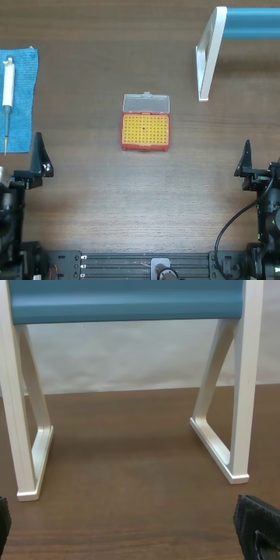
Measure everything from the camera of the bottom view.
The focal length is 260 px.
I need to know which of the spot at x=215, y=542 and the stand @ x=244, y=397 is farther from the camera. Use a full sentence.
Between the spot at x=215, y=542 and the stand @ x=244, y=397, the more distant from the lens is the stand @ x=244, y=397.
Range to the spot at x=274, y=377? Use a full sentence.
Along the camera's viewing axis, the spot at x=274, y=377 is 713 millimeters out.
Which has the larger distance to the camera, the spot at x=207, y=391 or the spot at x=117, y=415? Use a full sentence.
Seen from the camera, of the spot at x=207, y=391 and the spot at x=117, y=415 the further one is the spot at x=117, y=415.
